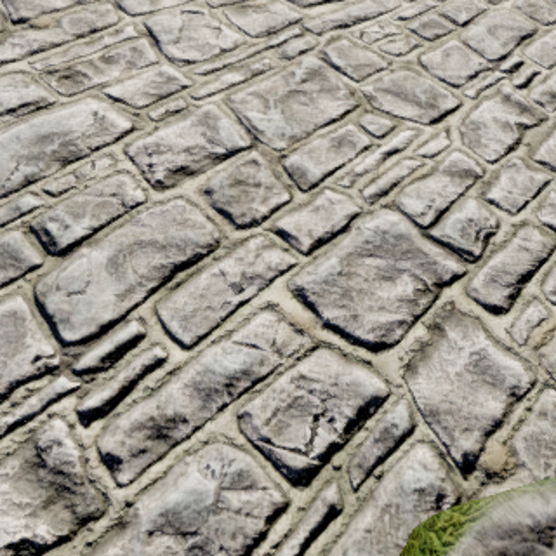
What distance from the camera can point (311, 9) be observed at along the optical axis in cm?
401

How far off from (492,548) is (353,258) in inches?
55.4

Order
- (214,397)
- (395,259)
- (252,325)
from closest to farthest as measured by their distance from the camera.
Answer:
(214,397) → (252,325) → (395,259)

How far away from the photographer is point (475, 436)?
2.39 meters

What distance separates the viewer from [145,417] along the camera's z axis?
228 cm

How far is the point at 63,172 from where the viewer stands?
2868 millimetres

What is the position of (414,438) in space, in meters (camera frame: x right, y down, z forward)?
(0.57, 0.65, 2.36)

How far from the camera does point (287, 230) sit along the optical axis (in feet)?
9.36

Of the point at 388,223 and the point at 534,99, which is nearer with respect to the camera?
the point at 388,223

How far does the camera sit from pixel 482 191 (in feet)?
10.5

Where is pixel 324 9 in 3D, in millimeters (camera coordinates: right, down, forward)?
(361, -2074, 4035)

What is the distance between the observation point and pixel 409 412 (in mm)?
2415

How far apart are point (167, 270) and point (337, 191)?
1029 millimetres

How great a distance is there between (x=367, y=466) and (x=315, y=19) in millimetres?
3141

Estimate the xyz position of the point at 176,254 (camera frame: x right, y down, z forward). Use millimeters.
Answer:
(-470, -128, 2692)

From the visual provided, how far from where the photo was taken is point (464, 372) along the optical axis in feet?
8.35

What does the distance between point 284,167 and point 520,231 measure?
4.57ft

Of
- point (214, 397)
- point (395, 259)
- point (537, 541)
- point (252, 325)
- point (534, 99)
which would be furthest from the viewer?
point (534, 99)

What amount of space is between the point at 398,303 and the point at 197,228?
3.47ft

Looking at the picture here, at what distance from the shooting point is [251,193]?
2952mm

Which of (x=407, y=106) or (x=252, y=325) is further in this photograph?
(x=407, y=106)

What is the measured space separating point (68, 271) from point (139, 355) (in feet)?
1.73

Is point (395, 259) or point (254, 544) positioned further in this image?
point (395, 259)
